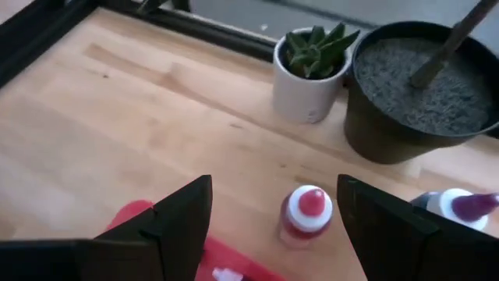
Q1. Which way, up or down in the image, would the red-capped bottle at (307, 204) have to slide to end up at the succulent at (316, 48)?
a. down b. up
A1. b. up

Q2. In the frame, are the jaws right or left of the red-capped bottle at (307, 204)?
a. left b. right
A2. a. left

Q3. For a robot that picked up the black pot at (385, 140), which way would it carry it to reach the red-capped bottle at (307, 204), left or right in the frame?
a. right b. left
A3. b. left

Q4. If someone dragged the succulent at (316, 48) to the red-capped bottle at (307, 204), would that drag bring the object closer to the camera or farther from it?
a. closer b. farther
A4. a. closer

Q5. Quick one: is the gripper right or left of the succulent at (316, 48) in the frame?
a. right b. left
A5. b. left

Q6. Down or up in the picture: which way must the black pot at (385, 140) go to end up at the red-capped bottle at (307, 204)?
a. up b. down
A6. b. down

